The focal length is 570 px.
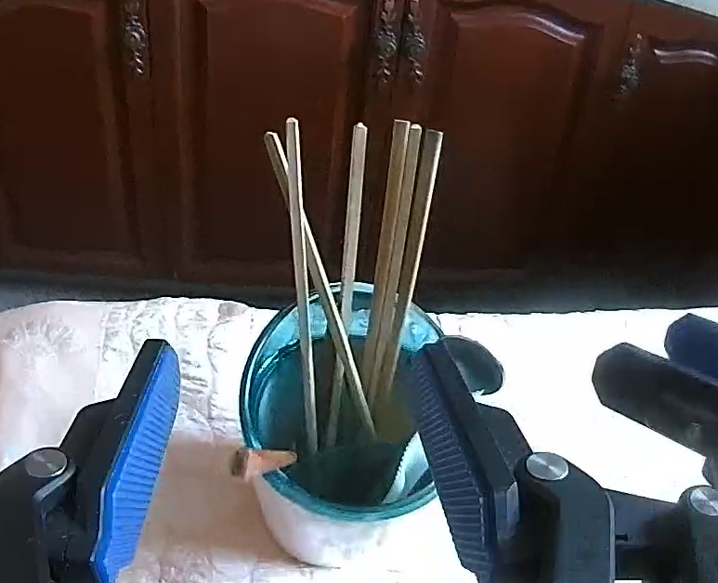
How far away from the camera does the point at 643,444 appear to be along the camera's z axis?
412 millimetres

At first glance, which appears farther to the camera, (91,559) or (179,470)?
(179,470)

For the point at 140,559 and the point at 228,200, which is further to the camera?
the point at 228,200

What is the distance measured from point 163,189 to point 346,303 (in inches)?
30.90

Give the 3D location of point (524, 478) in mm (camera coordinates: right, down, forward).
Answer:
(25, 29, 82)

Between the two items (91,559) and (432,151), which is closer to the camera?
(91,559)

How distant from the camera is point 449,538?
35.3 cm

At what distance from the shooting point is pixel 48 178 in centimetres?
94.5

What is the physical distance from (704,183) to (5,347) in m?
1.265

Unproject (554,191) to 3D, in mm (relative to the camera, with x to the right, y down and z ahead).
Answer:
(383, -184, 1055)

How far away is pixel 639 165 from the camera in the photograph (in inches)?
40.48

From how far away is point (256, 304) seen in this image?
120.5cm

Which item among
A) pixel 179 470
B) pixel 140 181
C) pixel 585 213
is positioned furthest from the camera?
pixel 585 213

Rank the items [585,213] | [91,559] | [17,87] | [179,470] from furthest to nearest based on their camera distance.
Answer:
[585,213] > [17,87] > [179,470] > [91,559]

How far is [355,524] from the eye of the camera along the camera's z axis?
0.827 feet

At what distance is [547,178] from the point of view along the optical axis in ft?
3.397

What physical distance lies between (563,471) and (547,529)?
0.013m

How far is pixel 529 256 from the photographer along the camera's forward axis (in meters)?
1.165

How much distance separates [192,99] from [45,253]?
49.0 centimetres

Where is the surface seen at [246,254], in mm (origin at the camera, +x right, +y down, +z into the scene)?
(-220, -71, 1108)

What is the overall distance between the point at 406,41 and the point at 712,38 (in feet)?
1.985

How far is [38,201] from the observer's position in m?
0.977

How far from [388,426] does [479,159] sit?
2.512 ft
